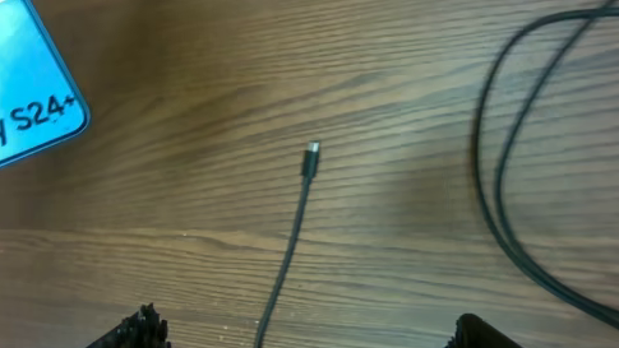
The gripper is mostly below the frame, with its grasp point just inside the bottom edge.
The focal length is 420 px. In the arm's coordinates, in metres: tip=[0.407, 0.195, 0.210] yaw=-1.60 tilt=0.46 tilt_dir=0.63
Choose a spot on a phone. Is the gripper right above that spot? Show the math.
Phone: at (0, 107)
Where the gripper would land: (403, 209)
Gap right in the picture ~ -0.139 m
Gap up in the picture ~ 0.058 m
Picture right, in the arm's axes = (cos(yaw), sin(yaw)) = (cos(-1.60), sin(-1.60)) = (-0.029, -1.000)
Picture up, in the arm's axes = (-sin(yaw), cos(yaw)) = (1.000, -0.029)
Move = gap right * picture right + gap up * picture up = -0.139 * (-0.029, -1.000) + 0.058 * (1.000, -0.029) = (0.062, 0.137) m
New position = tip + move = (0.407, 0.195) + (0.062, 0.137) = (0.469, 0.332) m
Length of the move = sqrt(0.062**2 + 0.137**2) = 0.150 m
Lined up (within 0.02 m)? 0.150 >= 0.02, so no
